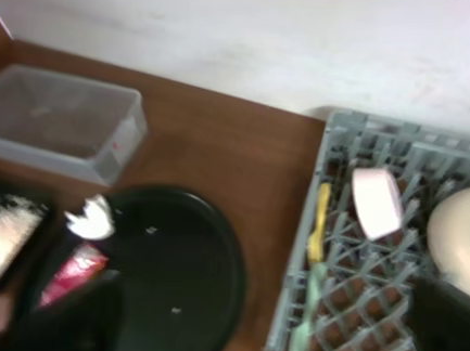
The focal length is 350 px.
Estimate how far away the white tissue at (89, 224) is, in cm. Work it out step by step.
True size ≈ 6.1 cm
Opposite edges: (85, 204), (93, 239)
Apparent size = √((93 − 85)² + (239 − 204)²) = 36 px
Distance from the camera = focal length × true size / apparent size = 350 × 6.1 / 36 = 59.3 cm
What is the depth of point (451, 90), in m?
0.618
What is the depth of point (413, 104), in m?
0.668
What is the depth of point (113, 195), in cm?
65.3
